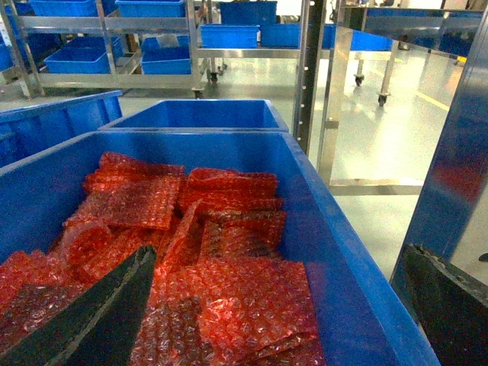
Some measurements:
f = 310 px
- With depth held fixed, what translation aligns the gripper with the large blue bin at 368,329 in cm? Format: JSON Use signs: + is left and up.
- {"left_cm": -5.0, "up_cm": -6.6}
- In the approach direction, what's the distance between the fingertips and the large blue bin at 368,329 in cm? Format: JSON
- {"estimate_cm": 2.1}
